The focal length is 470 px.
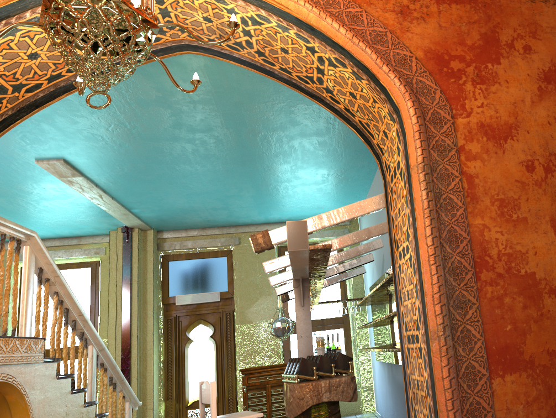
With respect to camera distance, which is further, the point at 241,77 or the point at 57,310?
the point at 57,310

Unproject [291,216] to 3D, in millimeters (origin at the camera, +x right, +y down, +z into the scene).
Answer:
(321, 167, 10736)

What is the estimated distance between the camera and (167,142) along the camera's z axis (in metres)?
6.94

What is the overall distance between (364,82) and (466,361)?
7.45 feet

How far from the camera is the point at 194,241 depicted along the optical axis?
1118 centimetres

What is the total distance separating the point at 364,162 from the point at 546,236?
4.91m

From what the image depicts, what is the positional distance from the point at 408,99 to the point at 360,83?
61cm

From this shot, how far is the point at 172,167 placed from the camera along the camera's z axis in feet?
25.5

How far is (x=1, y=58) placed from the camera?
4143 mm

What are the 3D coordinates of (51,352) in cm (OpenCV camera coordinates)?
(-251, 167, 610)

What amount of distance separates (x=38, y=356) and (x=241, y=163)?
143 inches

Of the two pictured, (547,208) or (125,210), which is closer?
(547,208)

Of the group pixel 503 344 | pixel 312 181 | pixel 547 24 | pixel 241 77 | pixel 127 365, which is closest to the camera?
pixel 503 344

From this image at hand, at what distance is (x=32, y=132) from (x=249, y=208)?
165 inches

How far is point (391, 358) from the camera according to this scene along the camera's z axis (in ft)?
24.0

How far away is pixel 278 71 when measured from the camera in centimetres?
459

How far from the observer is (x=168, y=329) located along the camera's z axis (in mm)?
10867

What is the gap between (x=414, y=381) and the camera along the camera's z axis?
11.4ft

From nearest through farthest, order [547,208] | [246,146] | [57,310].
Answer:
[547,208] < [57,310] < [246,146]

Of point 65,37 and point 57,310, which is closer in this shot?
point 65,37

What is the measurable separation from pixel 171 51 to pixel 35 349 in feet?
10.9

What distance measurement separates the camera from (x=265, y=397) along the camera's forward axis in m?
9.64

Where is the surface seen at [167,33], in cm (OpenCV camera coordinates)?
(-95, -152, 459)
